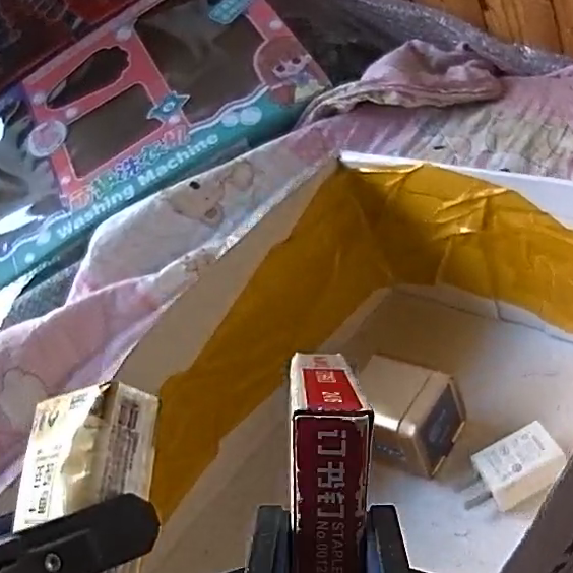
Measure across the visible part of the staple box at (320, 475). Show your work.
Real size ≈ 1.4 cm
Edge pixels: (289, 476), (367, 475)
Apparent size = √((367 − 289)² + (476 − 475)²) = 78 px
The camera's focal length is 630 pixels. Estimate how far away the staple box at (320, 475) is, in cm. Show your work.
Depth = focal length × real size / apparent size = 630 × 1.4 / 78 = 11.3 cm
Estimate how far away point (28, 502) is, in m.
0.186
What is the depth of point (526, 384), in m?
0.364
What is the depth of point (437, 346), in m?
0.408
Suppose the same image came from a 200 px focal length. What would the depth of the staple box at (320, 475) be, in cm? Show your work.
Depth = focal length × real size / apparent size = 200 × 1.4 / 78 = 3.6 cm
